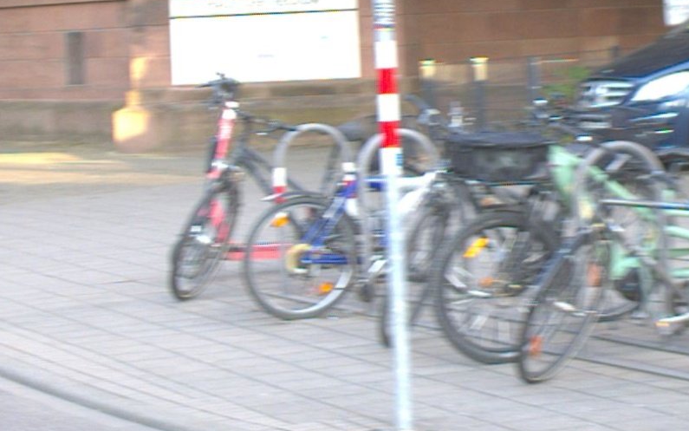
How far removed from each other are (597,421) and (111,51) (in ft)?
79.0

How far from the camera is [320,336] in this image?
1516cm

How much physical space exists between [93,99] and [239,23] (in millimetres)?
4144

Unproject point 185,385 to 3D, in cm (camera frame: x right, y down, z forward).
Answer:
(-73, 77, 1359)

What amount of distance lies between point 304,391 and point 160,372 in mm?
1174

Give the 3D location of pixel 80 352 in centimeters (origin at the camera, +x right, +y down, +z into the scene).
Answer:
(-133, 69, 1501)

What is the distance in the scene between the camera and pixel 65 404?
13.4m

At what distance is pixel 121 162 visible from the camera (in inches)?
1242

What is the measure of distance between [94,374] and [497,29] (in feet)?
64.3

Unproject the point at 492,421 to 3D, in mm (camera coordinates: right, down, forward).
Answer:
(589, 815, 11865)

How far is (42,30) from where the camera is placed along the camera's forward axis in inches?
1439

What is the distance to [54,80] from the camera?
3635 cm

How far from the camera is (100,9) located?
1388 inches

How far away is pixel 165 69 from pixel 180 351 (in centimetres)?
1748

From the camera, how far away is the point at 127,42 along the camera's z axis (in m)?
34.7

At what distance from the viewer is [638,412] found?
1185 cm

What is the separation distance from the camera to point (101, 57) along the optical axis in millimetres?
35481
